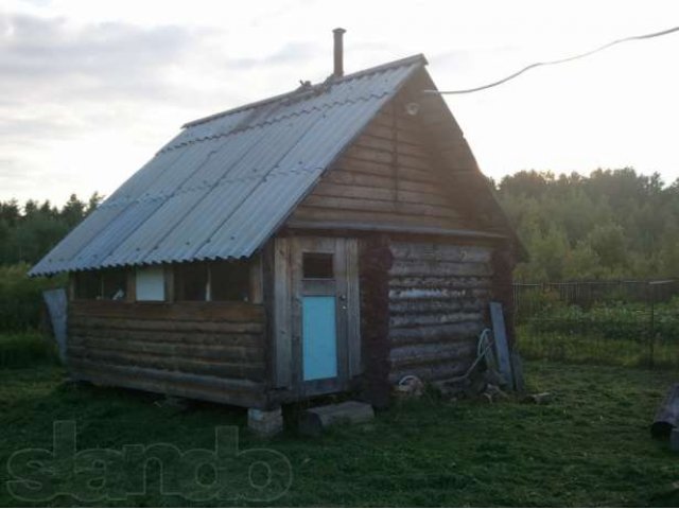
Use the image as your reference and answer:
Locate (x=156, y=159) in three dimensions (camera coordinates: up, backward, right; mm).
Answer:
(2195, -17562, -4231)

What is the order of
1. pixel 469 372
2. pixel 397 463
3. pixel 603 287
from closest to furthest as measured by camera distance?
pixel 397 463, pixel 469 372, pixel 603 287

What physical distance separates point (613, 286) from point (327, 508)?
61.4ft

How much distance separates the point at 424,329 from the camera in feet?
44.9

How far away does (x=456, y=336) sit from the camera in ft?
47.4

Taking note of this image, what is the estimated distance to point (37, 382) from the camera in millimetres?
17766

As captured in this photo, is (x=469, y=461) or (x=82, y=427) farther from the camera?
(x=82, y=427)

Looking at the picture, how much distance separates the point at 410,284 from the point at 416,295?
0.84 ft

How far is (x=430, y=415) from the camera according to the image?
12094 mm

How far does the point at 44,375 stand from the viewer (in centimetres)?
1867

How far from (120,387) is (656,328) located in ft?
43.7

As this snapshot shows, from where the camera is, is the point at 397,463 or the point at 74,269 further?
the point at 74,269

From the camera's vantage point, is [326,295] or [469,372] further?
[469,372]

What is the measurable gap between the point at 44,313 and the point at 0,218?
3406cm

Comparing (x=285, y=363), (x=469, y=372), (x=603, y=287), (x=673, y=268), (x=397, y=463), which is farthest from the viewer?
(x=673, y=268)

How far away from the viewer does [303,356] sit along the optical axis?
38.0ft

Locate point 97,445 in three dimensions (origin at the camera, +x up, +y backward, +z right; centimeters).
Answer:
(-269, -1067, -341)

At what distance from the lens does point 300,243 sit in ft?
38.2

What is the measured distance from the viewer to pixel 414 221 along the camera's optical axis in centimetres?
1395

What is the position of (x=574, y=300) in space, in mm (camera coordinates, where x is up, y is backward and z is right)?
(-1439, -23688, 7327)

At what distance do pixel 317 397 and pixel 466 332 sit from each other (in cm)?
388

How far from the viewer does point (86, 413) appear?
1308 cm

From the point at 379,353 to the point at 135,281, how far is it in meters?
4.77
